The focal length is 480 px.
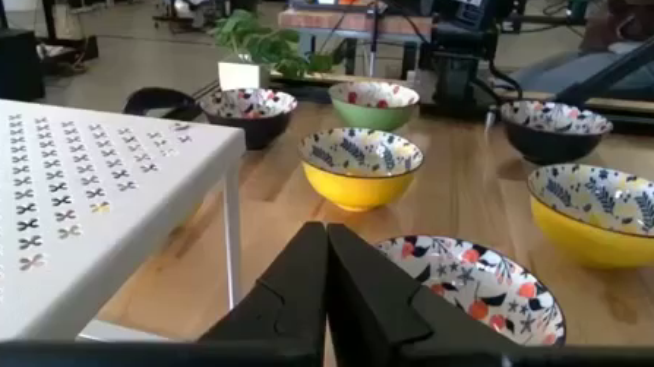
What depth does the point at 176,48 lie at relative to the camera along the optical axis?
458.8 centimetres

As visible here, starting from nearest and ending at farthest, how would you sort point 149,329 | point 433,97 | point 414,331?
point 414,331
point 149,329
point 433,97

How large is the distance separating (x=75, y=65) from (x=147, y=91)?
3.835 meters

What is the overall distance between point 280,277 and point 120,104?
338.7 cm

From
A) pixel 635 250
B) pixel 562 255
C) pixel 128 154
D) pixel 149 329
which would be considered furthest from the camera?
pixel 562 255

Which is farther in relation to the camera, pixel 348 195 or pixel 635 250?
pixel 348 195

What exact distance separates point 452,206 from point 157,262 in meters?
0.287

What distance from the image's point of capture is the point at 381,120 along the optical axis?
606mm

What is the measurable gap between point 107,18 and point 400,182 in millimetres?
5197

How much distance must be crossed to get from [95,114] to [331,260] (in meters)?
0.193

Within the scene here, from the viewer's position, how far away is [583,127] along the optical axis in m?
0.598

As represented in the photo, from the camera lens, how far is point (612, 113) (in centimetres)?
72.9

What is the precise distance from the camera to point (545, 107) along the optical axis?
0.630 meters

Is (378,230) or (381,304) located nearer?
(381,304)

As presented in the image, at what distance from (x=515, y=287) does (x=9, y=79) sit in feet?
11.712

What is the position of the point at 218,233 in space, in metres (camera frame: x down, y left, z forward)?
(0.044, 0.097, 0.418)

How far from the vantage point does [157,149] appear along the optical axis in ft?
0.645

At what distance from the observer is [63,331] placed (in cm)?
11.6

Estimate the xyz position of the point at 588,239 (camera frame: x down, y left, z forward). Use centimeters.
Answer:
(4.1, -19.3, 36.7)

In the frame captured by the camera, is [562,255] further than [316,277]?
Yes

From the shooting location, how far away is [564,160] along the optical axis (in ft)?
1.859

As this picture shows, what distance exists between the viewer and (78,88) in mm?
3358

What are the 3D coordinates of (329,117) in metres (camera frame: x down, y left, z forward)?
(-0.097, -0.003, 0.701)
